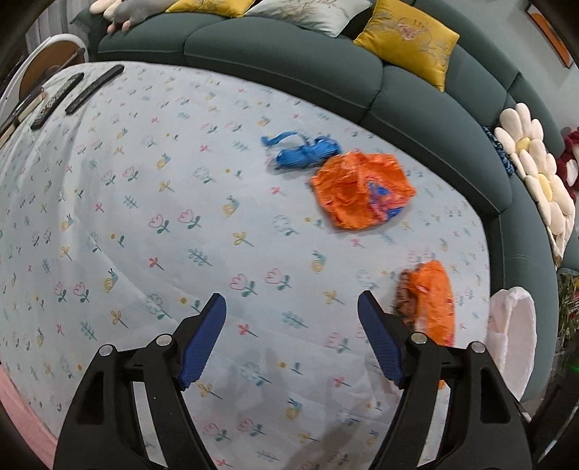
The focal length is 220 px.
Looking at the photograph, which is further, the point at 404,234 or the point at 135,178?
the point at 404,234

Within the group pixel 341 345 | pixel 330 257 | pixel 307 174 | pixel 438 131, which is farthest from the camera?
pixel 438 131

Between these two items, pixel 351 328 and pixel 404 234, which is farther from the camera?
pixel 404 234

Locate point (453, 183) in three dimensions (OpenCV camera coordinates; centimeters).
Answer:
(59.1, -18.5, 63.7)

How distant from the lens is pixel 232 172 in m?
0.221

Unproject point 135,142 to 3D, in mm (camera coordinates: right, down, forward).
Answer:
(-190, -114, 208)

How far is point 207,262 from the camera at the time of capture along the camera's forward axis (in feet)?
0.593

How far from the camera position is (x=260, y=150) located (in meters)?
0.241

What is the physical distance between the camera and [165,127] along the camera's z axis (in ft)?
0.738

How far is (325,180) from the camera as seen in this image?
233 mm

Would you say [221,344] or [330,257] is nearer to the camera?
[221,344]

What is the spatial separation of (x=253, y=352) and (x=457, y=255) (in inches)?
11.57

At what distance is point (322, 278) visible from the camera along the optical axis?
0.199 metres

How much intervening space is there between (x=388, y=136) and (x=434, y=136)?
0.514 ft

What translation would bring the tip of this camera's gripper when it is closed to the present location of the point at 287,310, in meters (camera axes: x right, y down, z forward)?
(-0.002, 0.029, 0.051)

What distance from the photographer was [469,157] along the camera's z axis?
1.780 feet

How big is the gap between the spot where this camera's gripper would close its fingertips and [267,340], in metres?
0.066

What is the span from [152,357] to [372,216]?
0.222 meters

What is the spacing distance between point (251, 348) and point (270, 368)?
0.076 ft

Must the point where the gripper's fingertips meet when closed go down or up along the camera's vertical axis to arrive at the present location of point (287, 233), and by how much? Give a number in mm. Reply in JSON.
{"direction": "up", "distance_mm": 36}

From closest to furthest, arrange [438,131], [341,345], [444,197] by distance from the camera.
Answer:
[341,345]
[444,197]
[438,131]

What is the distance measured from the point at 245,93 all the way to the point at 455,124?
724mm

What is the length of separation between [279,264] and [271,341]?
0.223ft

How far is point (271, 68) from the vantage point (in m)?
0.546

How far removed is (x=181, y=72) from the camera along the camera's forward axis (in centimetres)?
27.7

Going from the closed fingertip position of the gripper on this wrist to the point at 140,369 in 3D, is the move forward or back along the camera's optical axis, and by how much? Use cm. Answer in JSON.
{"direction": "back", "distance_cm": 7.0}

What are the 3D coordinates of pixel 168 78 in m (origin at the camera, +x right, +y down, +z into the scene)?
(-0.207, -0.263, 0.265)
